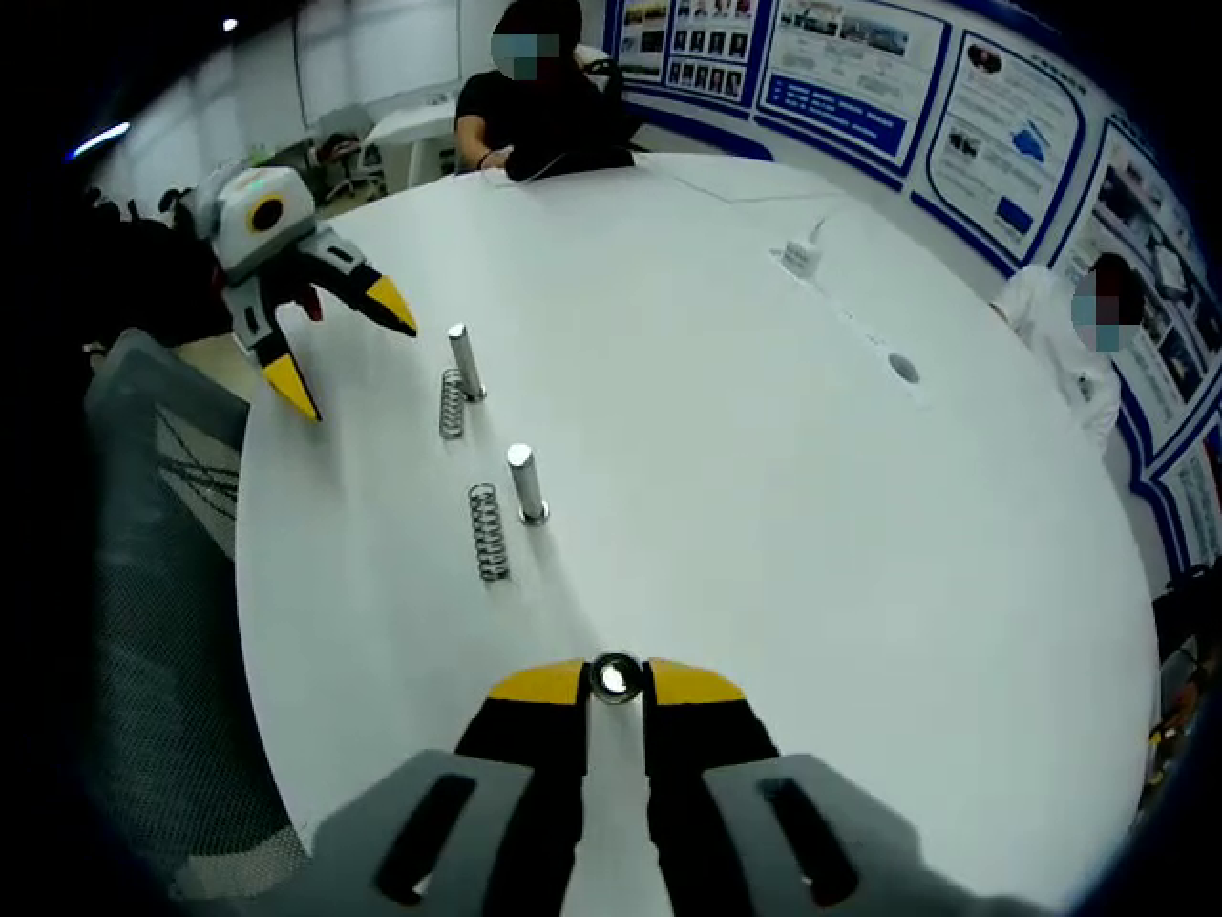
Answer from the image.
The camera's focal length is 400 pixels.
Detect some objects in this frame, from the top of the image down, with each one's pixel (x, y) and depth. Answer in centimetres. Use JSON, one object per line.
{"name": "white power plug", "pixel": [799, 256], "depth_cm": 36.9}
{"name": "metal spring", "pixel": [453, 400], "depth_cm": 24.9}
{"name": "metal spring", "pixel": [491, 553], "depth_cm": 20.4}

